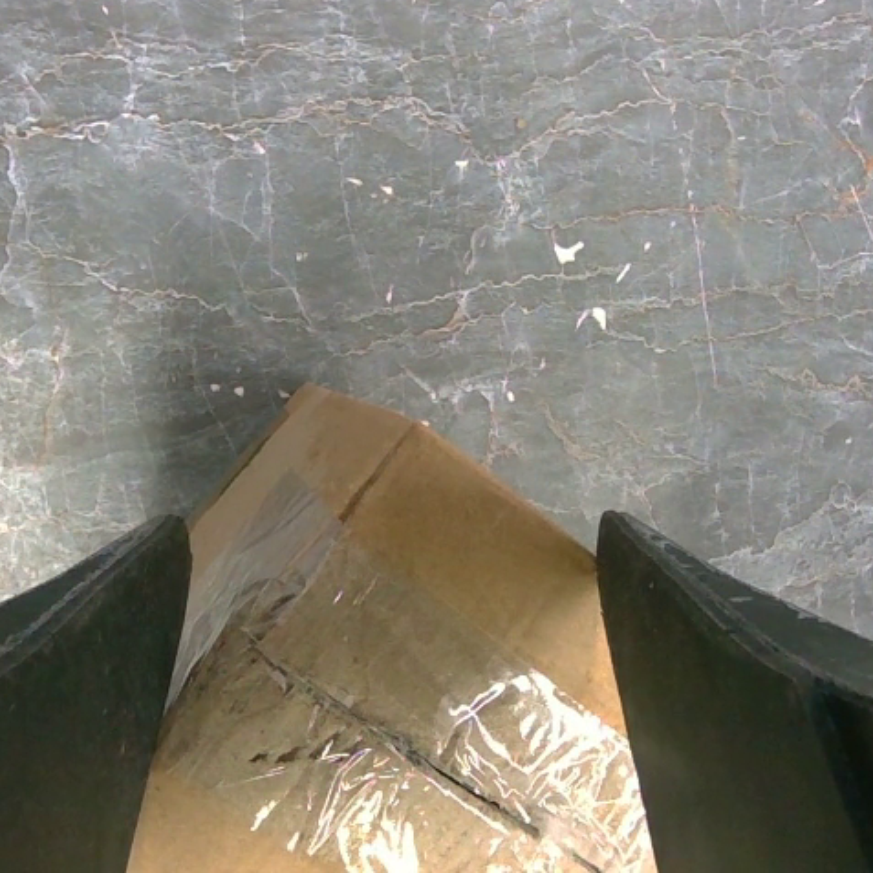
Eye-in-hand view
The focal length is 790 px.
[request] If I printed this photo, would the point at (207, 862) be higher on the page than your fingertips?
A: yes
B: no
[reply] B
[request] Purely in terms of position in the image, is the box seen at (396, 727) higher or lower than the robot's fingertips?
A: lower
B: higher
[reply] A
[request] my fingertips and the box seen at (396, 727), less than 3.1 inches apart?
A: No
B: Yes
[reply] B
